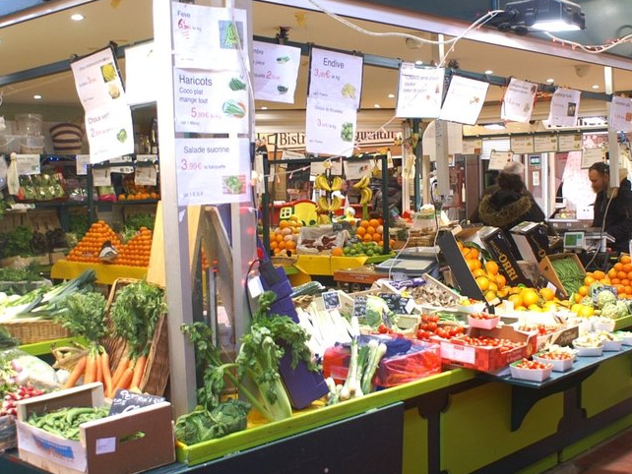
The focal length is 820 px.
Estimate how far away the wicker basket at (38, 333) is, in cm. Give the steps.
Endpoints: (2, 323), (67, 335)
Real size ≈ 38.9 cm
Size in pixels = sqrt((67 - 2)^2 + (335 - 323)^2) = 66 px
Depth = focal length * real size / size in pixels = 820 * 38.9 / 66 = 483.3 cm
